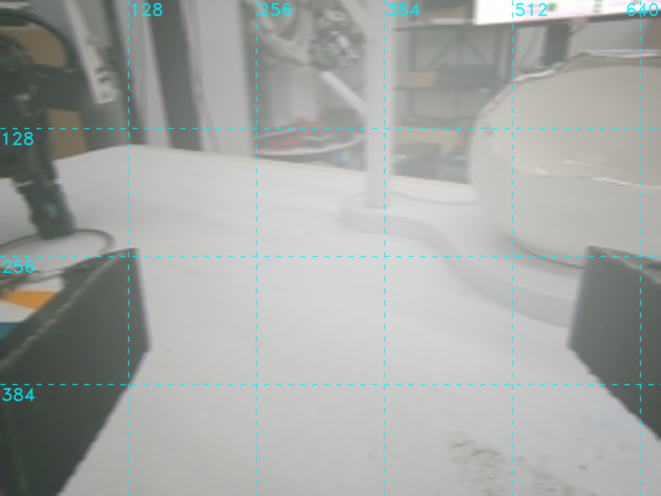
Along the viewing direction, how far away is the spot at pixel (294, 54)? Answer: 279.6 centimetres
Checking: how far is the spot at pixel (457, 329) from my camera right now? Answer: 22.3 centimetres
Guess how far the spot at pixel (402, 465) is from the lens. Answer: 15.4 centimetres
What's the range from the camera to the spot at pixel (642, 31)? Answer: 243.0 centimetres
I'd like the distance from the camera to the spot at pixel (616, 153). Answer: 28.4 centimetres
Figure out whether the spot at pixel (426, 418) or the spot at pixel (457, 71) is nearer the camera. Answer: the spot at pixel (426, 418)
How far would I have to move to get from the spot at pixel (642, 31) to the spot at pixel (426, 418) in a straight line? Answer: 302.4 centimetres
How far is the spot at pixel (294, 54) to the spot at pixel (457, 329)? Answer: 287.5 centimetres
